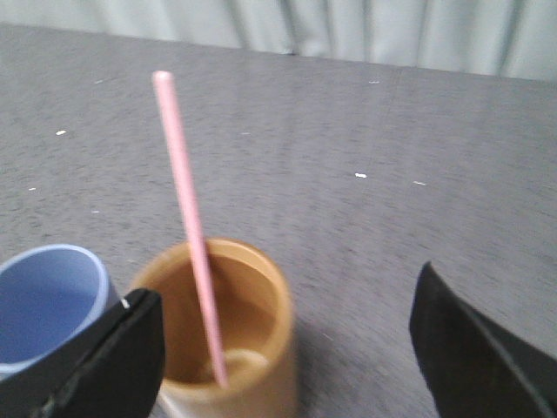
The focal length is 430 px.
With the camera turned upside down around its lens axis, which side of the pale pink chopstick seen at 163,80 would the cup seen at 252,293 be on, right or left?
left
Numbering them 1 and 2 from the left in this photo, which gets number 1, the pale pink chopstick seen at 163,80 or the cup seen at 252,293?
the pale pink chopstick
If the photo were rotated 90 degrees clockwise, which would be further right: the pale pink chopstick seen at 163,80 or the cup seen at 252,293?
the pale pink chopstick
